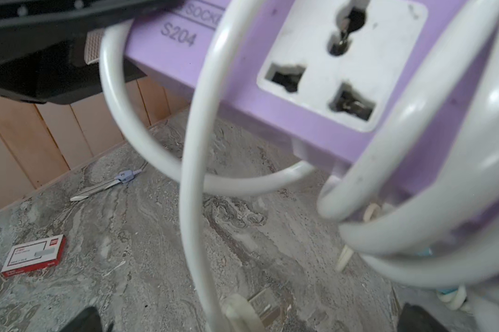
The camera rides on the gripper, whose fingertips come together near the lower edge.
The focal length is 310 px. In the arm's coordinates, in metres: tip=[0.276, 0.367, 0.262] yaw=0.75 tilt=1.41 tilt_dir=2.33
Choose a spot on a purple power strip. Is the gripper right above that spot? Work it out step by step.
Purple power strip: pixel (169, 40)
Where the gripper would land: below the image
Offset right in the image ≈ -0.022 m
Offset up in the image ≈ 0.050 m
Image right, in the arm's axes = (cos(yaw), sin(yaw)) = (cos(0.75), sin(0.75)) = (0.732, 0.682)
Image up, in the arm's axes = (-sin(yaw), cos(yaw)) = (-0.682, 0.732)
Move = offset right × image right + offset up × image up = -0.022 × (0.732, 0.682) + 0.050 × (-0.682, 0.732) = (-0.050, 0.022) m
New position = tip + move = (0.276, 0.367) + (-0.050, 0.022) = (0.226, 0.389) m
Length of the move = √((-0.050)² + 0.022²) = 0.055 m
Lined up (within 0.02 m)? 0.055 ≥ 0.02, so no
